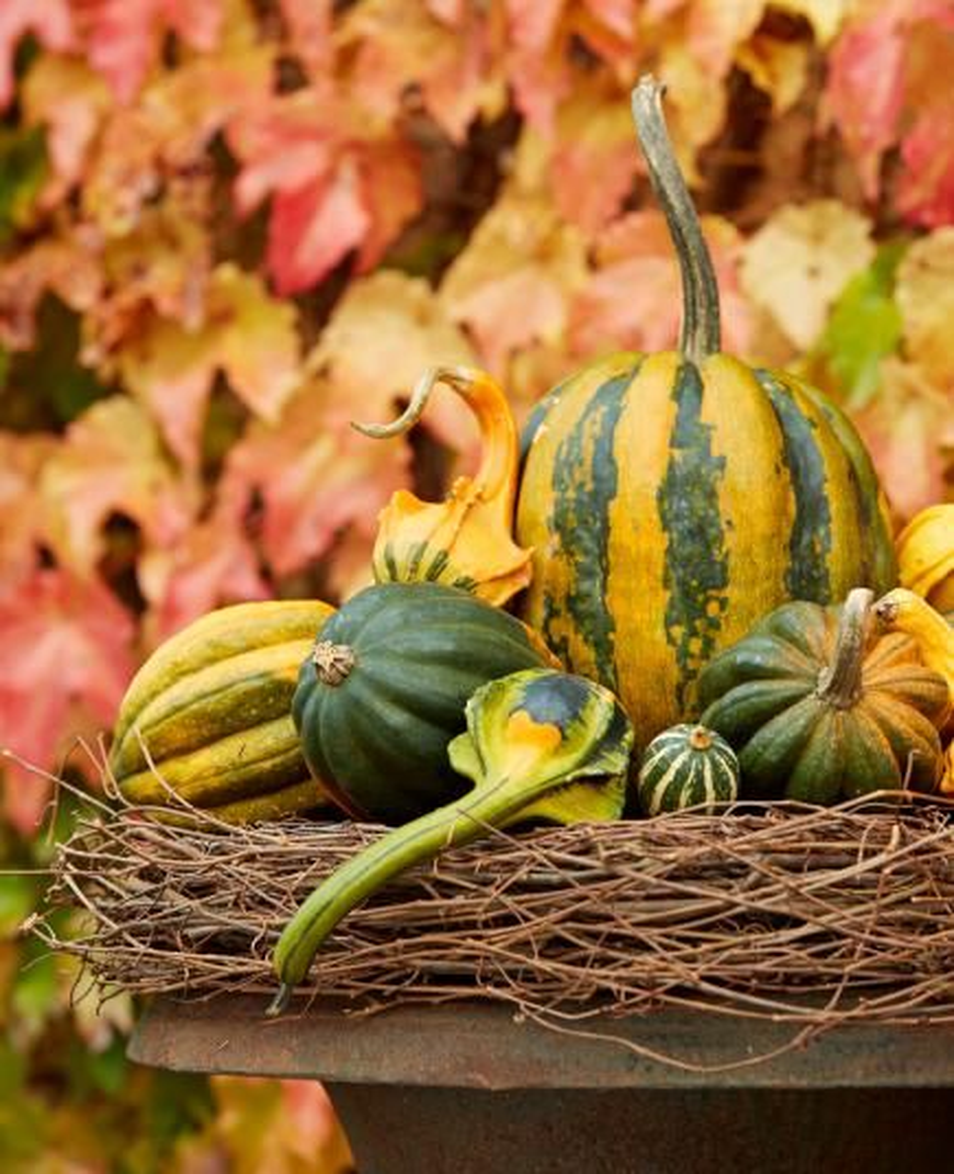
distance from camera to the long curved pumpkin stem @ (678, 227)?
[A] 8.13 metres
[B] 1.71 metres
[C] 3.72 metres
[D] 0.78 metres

B

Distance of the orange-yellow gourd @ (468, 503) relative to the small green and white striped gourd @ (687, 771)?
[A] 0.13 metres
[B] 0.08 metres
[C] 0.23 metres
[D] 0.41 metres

C

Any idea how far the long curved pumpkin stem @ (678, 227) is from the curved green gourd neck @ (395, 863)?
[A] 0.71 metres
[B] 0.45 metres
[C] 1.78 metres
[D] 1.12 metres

B

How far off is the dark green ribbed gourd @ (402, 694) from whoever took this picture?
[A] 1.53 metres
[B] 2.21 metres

A

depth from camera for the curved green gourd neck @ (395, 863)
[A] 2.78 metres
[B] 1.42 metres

B

